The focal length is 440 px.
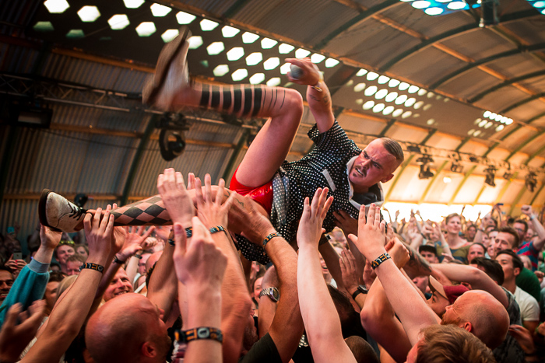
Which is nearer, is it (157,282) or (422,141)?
(157,282)

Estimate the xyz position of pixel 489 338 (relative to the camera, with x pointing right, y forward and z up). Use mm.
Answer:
(896, 1806, -650)

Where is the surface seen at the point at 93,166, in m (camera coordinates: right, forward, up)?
(-3.92, 9.58, 0.32)

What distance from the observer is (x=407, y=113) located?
13656 millimetres

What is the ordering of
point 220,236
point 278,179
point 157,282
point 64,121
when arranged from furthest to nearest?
point 64,121
point 278,179
point 157,282
point 220,236

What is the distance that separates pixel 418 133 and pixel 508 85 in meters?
3.08

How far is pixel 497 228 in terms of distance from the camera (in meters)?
7.09

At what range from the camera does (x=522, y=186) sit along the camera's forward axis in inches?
872

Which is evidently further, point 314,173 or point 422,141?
point 422,141

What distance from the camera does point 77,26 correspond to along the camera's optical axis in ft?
22.4

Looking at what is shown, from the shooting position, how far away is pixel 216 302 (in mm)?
1079

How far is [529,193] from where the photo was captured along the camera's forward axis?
893 inches

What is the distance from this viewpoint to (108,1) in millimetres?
6527

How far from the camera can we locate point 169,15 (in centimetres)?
714

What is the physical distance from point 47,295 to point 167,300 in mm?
1303

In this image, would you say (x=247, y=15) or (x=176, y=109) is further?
(x=247, y=15)

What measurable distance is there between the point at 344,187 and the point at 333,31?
7.26m

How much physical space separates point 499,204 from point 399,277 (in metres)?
9.52

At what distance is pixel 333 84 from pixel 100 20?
224 inches

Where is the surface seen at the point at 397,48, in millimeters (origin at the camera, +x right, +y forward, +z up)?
(3008, 10516, 3205)

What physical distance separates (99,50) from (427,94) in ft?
30.1

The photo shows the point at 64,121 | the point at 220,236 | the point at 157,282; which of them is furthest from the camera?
the point at 64,121

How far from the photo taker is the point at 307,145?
512 inches
